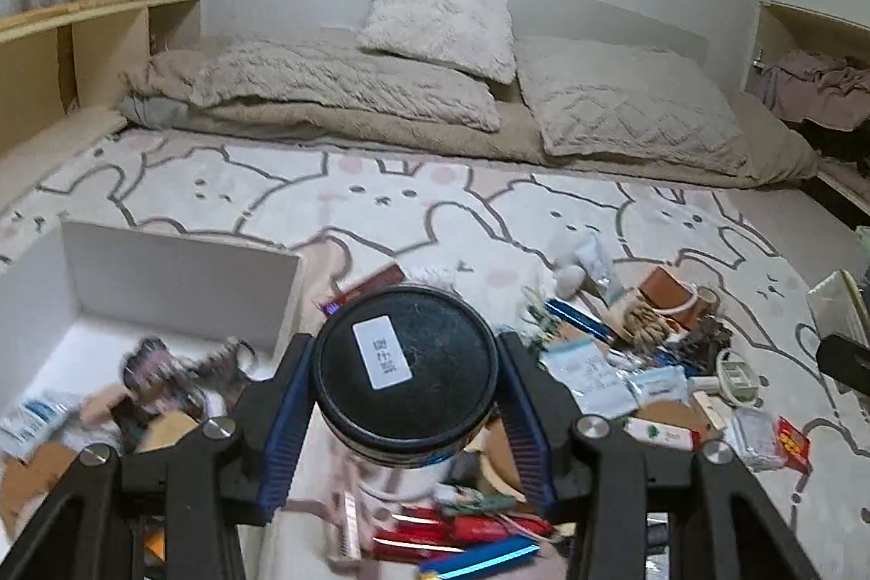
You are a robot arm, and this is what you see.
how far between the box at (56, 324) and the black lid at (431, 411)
42.8 centimetres

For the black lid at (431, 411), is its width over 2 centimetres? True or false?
true

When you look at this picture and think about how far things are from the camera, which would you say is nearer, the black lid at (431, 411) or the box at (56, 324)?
the black lid

